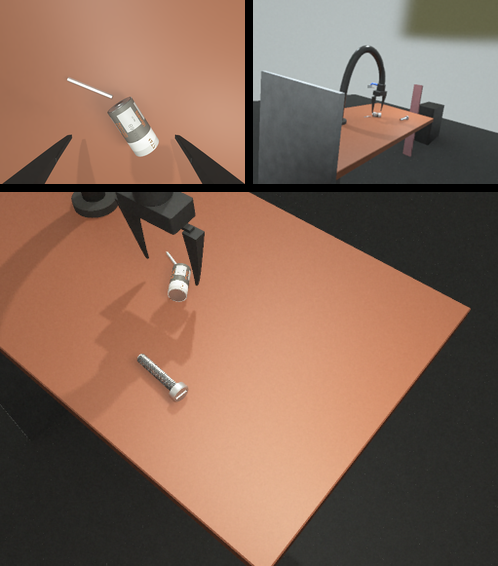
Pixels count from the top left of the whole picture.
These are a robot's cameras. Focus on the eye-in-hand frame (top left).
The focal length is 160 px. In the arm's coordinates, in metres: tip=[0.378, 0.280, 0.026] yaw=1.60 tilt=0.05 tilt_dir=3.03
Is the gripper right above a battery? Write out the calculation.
Battery: at (133, 127)
Going straight down, the gripper lands at: (123, 132)
Gap right in the image ≈ 0.011 m
Gap up in the image ≈ 0.008 m
Image right, in the arm's axes = (cos(yaw), sin(yaw)) = (cos(1.60), sin(1.60)) = (-0.029, 1.000)
Image up, in the arm's axes = (-sin(yaw), cos(yaw)) = (-1.000, -0.029)
Move = gap right * image right + gap up * image up = 0.011 * (-0.029, 1.000) + 0.008 * (-1.000, -0.029) = (-0.008, 0.011) m
New position = tip + move = (0.378, 0.280) + (-0.008, 0.011) = (0.370, 0.291) m
Length of the move = sqrt((-0.008)^2 + 0.011^2) = 0.014 m
Lined up (within 0.02 m)? 0.014 < 0.02, so yes
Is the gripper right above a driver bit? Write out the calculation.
Driver bit: at (89, 87)
Going straight down, the gripper lands at: (123, 132)
Gap right in the image ≈ -0.040 m
Gap up in the image ≈ 0.046 m
Image right, in the arm's axes = (cos(yaw), sin(yaw)) = (cos(1.60), sin(1.60)) = (-0.029, 1.000)
Image up, in the arm's axes = (-sin(yaw), cos(yaw)) = (-1.000, -0.029)
Move = gap right * image right + gap up * image up = -0.040 * (-0.029, 1.000) + 0.046 * (-1.000, -0.029) = (-0.045, -0.041) m
New position = tip + move = (0.378, 0.280) + (-0.045, -0.041) = (0.333, 0.239) m
Length of the move = sqrt((-0.045)^2 + (-0.041)^2) = 0.061 m
Lined up (within 0.02 m)? 0.061 >= 0.02, so no
